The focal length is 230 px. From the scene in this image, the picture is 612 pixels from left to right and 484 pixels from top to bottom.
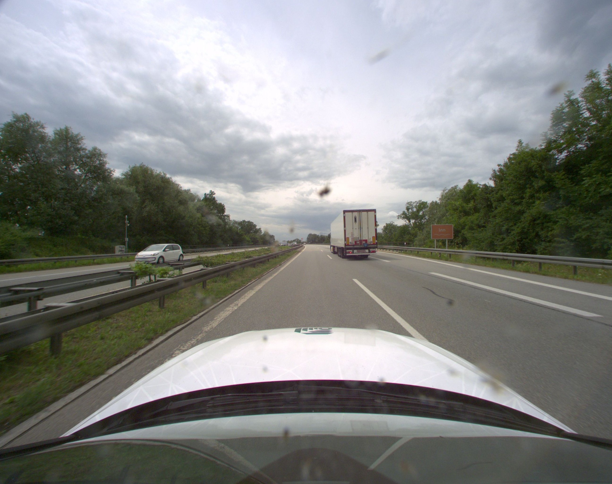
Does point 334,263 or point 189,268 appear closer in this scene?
point 189,268

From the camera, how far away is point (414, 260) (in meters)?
17.1

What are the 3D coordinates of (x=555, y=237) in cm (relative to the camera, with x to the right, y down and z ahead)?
(1383, -19, 1292)

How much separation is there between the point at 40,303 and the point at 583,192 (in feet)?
67.2

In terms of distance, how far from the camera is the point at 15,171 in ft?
70.2

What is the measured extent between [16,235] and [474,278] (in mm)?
27959

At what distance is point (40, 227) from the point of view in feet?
66.6

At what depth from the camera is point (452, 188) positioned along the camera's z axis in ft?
138

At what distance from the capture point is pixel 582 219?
449 inches

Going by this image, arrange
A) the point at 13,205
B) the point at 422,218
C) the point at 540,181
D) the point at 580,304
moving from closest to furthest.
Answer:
1. the point at 580,304
2. the point at 540,181
3. the point at 13,205
4. the point at 422,218

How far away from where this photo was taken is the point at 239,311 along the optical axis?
18.0 ft

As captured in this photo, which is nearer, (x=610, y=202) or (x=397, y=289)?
(x=397, y=289)

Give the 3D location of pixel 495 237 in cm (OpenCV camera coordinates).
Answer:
(1329, -20, 1648)

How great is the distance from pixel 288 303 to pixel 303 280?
363 cm

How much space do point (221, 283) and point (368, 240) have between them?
1176 centimetres

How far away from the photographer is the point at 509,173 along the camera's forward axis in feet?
50.7

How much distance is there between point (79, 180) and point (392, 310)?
116 feet

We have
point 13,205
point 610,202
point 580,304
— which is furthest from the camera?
point 13,205

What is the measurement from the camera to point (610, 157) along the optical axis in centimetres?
1147

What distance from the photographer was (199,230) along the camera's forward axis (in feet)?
145

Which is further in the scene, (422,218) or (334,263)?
(422,218)

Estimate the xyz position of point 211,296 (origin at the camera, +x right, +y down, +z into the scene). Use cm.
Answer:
(-272, 153, 634)

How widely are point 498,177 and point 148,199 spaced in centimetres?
4358
